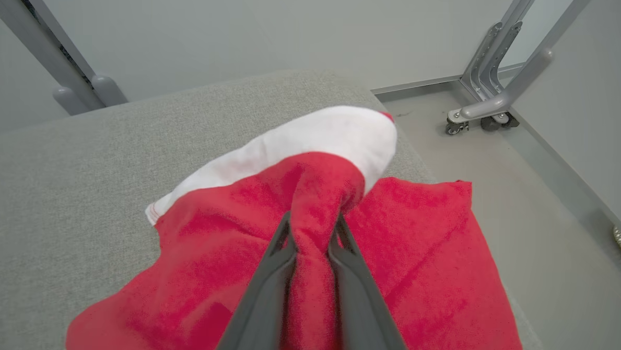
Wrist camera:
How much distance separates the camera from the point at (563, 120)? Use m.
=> I'd say 0.621 m.
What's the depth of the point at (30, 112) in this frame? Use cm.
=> Maybe 50.7 cm.
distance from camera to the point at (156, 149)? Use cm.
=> It's about 24.6 cm away.
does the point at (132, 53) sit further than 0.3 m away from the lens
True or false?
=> true
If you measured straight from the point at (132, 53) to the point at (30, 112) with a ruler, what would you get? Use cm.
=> Best guess: 25.3 cm.
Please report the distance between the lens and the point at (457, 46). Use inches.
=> 27.6 in or so.
